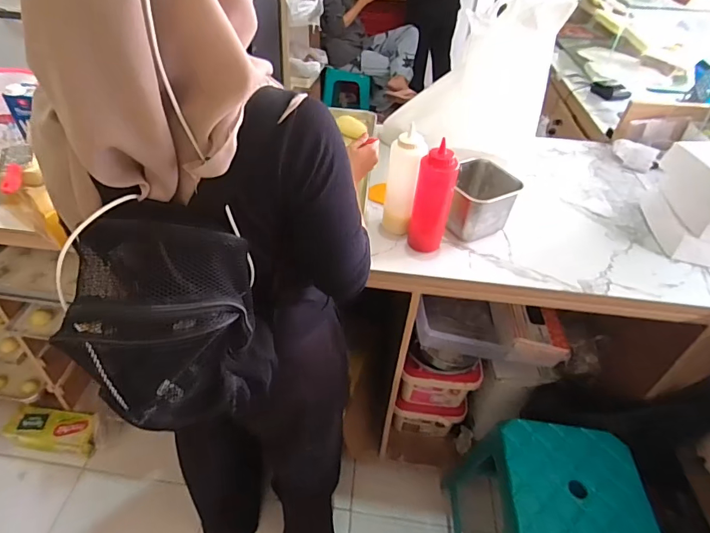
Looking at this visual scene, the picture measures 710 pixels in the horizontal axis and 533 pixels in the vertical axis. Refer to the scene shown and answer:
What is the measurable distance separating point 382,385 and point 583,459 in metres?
0.519

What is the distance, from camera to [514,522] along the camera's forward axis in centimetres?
90.0

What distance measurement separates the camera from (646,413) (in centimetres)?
106.6

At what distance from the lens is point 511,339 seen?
1.060 m

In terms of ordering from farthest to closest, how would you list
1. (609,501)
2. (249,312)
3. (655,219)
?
1. (655,219)
2. (609,501)
3. (249,312)

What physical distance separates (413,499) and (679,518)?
61.7 centimetres

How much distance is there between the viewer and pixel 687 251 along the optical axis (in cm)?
91.6

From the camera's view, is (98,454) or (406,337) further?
(98,454)

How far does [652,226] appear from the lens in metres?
0.994

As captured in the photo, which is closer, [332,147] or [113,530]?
[332,147]

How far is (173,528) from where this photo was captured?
1.185 meters

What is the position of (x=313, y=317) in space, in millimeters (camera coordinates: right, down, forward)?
(-72, 84, 741)

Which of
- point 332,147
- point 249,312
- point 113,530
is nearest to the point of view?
point 332,147

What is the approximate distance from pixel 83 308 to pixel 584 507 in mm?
927

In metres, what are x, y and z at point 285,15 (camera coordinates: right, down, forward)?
(-0.366, -1.309, 2.154)

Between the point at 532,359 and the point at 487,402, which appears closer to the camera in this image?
the point at 532,359

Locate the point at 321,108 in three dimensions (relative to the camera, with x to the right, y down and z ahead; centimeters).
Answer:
(-3.9, -17.7, 47.4)

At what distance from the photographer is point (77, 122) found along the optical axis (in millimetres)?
387

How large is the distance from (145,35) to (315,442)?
0.756m

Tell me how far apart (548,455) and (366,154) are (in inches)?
27.63

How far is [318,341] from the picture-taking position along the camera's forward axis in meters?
0.759

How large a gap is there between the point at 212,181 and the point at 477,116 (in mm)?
805

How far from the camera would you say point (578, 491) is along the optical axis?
2.947 feet
